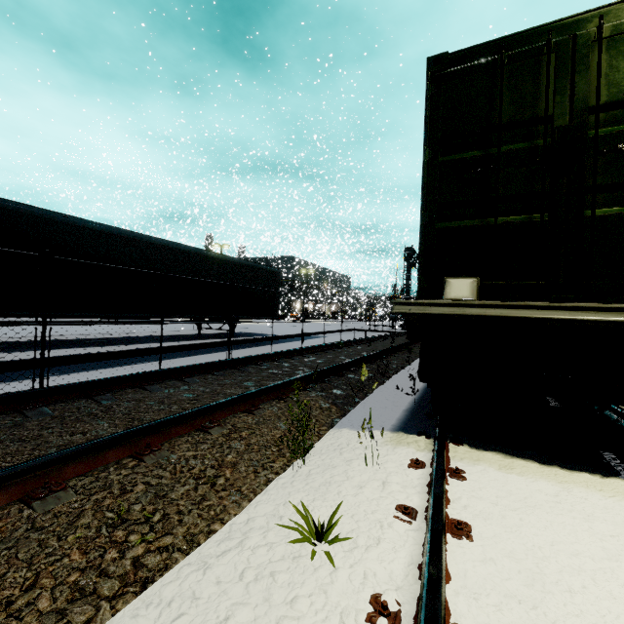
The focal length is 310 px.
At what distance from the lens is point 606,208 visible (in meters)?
2.75

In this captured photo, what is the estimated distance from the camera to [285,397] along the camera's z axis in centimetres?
450

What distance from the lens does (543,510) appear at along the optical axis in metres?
2.10

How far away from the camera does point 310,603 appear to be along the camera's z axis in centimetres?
133

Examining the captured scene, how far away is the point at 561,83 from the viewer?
2.89 metres

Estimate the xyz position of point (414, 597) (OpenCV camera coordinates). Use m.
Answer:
(0.45, 1.24, 1.36)

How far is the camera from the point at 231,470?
2621 mm

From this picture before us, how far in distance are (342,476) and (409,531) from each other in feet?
2.52

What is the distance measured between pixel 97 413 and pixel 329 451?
276cm

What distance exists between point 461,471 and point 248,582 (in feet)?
5.97

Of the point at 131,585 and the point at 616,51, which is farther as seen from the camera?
the point at 616,51

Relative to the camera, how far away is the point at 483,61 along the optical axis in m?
3.18

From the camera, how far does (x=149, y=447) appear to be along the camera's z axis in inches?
105

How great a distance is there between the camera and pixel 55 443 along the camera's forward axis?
2855 mm

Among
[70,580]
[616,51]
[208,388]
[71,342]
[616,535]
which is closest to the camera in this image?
[70,580]

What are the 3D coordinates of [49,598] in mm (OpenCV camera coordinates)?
(-1206, 1313, 1432)

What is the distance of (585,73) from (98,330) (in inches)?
878

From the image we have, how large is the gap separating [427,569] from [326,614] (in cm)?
46

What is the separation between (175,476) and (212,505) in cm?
43

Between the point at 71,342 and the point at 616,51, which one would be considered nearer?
the point at 616,51

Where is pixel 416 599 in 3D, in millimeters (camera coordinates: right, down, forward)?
(454, 1245, 1353)

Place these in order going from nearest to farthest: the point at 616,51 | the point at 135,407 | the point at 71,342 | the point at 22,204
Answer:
1. the point at 616,51
2. the point at 135,407
3. the point at 22,204
4. the point at 71,342

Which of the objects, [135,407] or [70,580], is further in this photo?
[135,407]
